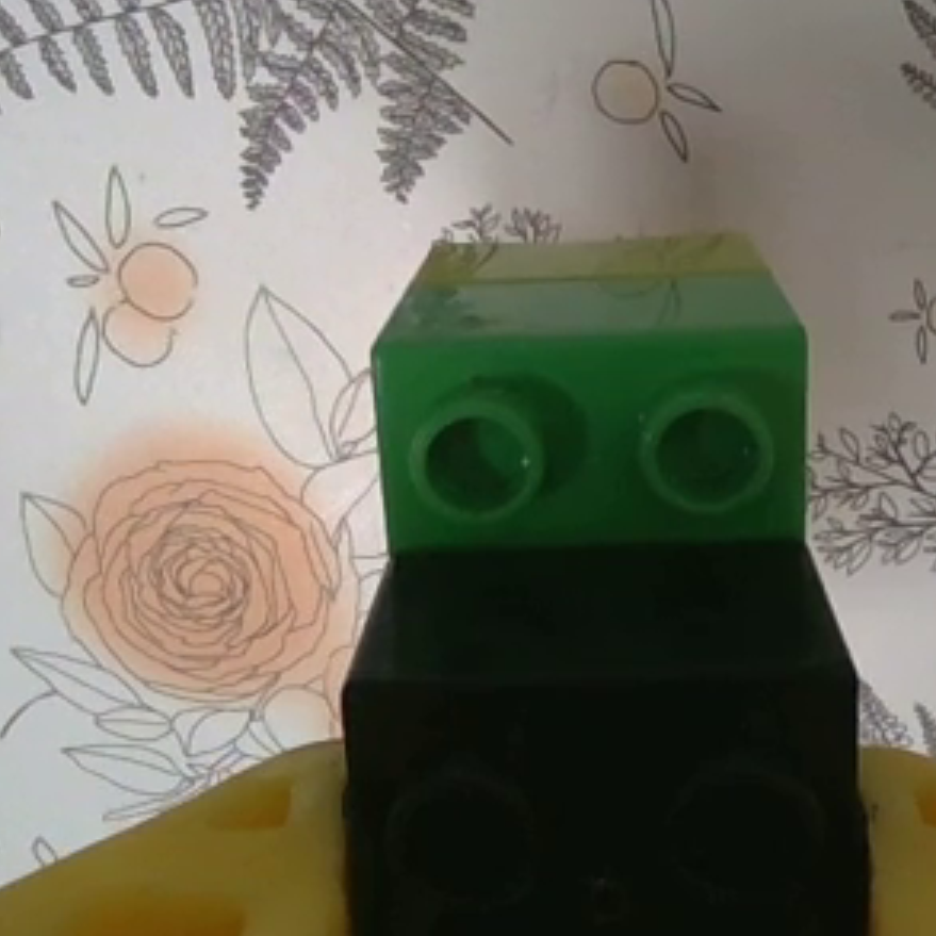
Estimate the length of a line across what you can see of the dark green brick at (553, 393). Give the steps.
Real size ≈ 3.1 cm
Edges: (376, 398), (807, 388)
Size in the image = sqrt((807 - 376)^2 + (398 - 388)^2) = 431 px
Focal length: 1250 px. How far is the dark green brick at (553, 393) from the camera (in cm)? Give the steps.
Distance = focal length * real size / size in the image = 1250 * 3.1 / 431 = 9.0 cm
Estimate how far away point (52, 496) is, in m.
0.174
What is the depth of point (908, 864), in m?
0.072
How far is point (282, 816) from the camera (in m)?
0.080
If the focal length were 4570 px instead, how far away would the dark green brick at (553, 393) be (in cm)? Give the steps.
Distance = focal length * real size / size in the image = 4570 * 3.1 / 431 = 32.9 cm
